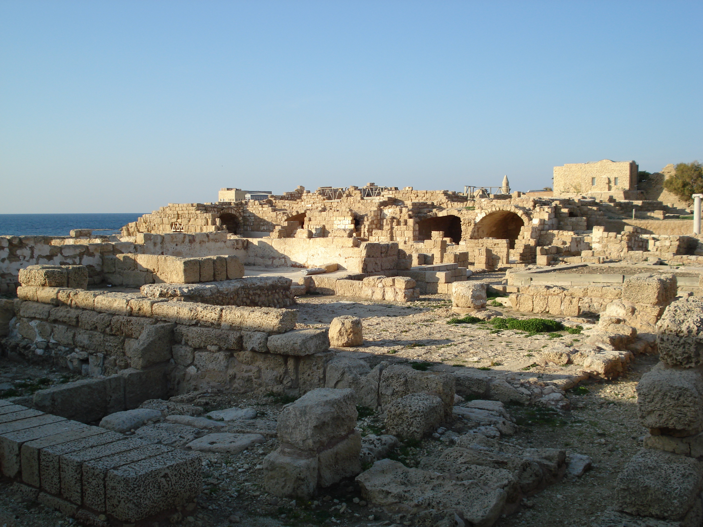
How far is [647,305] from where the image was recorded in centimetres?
831

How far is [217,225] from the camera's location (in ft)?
71.4

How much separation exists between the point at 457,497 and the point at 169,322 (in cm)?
433

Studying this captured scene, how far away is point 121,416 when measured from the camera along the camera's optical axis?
4.72 metres

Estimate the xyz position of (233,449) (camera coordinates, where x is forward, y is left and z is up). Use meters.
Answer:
(4.07, 0.89, -1.41)

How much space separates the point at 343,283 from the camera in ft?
41.9

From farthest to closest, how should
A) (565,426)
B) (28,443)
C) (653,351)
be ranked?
(653,351) → (565,426) → (28,443)

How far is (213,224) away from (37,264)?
11.9 metres

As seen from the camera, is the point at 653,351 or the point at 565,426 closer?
the point at 565,426

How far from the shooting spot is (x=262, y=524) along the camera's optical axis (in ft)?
10.2

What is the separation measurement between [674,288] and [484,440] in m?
5.80

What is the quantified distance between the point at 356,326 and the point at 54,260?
7.39 m

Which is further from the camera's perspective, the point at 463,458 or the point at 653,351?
the point at 653,351

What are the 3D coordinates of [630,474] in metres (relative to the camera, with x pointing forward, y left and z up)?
(3.13, -1.62, -1.23)

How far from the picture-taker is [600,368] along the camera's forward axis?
248 inches

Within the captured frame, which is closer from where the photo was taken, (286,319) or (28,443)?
(28,443)

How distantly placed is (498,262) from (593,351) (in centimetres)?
1398

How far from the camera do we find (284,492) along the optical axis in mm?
3391

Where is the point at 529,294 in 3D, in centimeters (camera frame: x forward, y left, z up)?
(1071, -354, -63)

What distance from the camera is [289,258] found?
16453 millimetres

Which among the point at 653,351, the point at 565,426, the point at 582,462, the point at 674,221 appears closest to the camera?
the point at 582,462

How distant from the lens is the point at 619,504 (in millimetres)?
3135

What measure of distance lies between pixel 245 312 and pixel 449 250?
16.3 metres
